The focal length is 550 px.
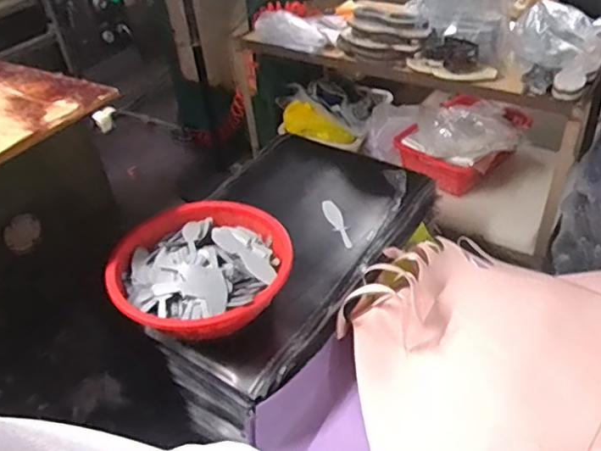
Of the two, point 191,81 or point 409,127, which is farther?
point 191,81

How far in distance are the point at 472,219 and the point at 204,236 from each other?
0.935 m

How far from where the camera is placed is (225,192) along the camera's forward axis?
1.669 m

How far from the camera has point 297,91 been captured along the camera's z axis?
226.7cm

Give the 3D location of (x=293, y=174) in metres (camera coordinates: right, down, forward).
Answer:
(-0.020, -0.154, 1.661)

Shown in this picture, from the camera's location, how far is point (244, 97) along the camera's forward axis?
90.97 inches

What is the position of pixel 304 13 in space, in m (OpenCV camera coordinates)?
(0.017, -0.794, 2.072)

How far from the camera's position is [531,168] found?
199.6 centimetres

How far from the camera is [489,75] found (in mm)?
1584

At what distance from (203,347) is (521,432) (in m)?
0.734

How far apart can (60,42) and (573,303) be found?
158.8 centimetres

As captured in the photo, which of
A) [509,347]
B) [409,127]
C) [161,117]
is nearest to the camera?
[509,347]

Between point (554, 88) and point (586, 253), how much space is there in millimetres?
509

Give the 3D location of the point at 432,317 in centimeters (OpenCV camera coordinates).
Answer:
(34.9, 24.3, 143.3)

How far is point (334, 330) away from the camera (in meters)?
1.326

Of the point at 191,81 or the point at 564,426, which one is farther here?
the point at 191,81

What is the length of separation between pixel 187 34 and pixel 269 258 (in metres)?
1.108

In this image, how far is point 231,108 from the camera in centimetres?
236.1

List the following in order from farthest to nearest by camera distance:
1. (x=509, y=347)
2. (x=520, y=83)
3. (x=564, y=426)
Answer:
(x=520, y=83)
(x=509, y=347)
(x=564, y=426)

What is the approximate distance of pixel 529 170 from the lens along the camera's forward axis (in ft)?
6.583

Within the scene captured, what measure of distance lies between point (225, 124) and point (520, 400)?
5.320ft

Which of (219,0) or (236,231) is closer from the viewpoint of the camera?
(236,231)

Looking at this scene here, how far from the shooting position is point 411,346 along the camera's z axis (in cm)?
135.4
